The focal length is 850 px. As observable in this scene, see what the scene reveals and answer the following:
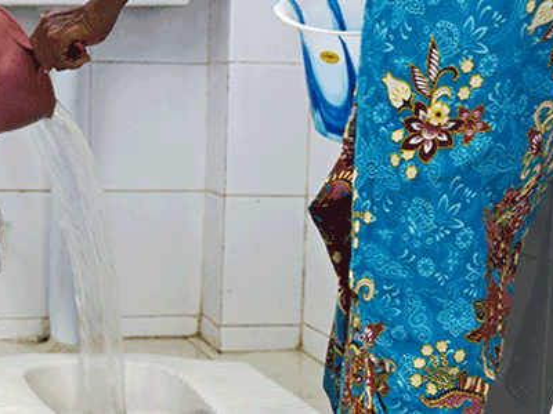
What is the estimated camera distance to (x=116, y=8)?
2.80ft

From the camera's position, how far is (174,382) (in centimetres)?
140

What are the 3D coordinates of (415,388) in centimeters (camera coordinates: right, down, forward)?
(12, 15, 72)

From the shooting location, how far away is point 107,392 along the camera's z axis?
1359 mm

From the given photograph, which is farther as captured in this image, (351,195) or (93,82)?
(93,82)

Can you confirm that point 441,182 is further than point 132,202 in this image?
No

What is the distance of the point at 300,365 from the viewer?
63.5 inches

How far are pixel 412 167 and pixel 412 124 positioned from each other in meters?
0.04

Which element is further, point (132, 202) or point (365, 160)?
point (132, 202)

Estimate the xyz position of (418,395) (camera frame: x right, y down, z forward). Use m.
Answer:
(0.12, 0.16, 0.72)

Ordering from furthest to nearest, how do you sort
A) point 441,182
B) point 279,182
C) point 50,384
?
point 279,182
point 50,384
point 441,182

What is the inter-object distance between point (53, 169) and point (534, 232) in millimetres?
715

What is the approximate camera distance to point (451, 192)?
71cm

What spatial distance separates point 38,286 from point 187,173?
0.38m

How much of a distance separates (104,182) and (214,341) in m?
0.39

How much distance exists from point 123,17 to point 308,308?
680 mm

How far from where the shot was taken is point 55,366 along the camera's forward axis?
56.1 inches

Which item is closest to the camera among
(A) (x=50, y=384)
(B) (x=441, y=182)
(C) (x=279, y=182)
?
(B) (x=441, y=182)

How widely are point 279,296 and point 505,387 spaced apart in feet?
2.42

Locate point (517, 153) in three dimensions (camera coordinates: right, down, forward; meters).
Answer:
(0.20, -0.05, 0.73)

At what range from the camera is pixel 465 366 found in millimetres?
724

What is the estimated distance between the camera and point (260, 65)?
1625 mm

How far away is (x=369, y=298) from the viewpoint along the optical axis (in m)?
0.73
